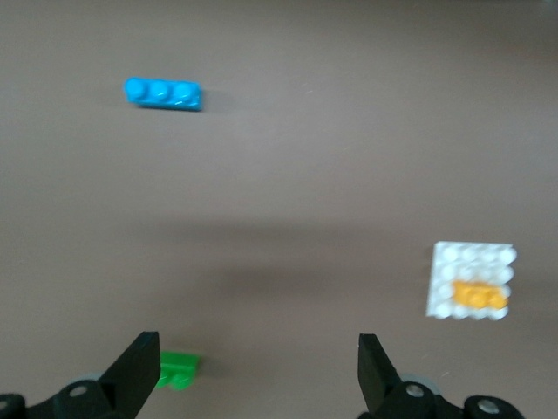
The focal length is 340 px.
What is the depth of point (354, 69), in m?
0.51
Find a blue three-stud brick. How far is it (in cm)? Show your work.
Pixel: (180, 95)
Opposite edges: (125, 91), (201, 96)
Size in pixels = √((201 − 125)² + (96 − 91)²) = 76 px
Actual size ≈ 9.9 cm
Depth = focal length × actual size ÷ size in pixels = 340 × 9.9 ÷ 76 = 44.3 cm
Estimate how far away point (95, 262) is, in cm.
52.7
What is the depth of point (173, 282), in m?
0.54
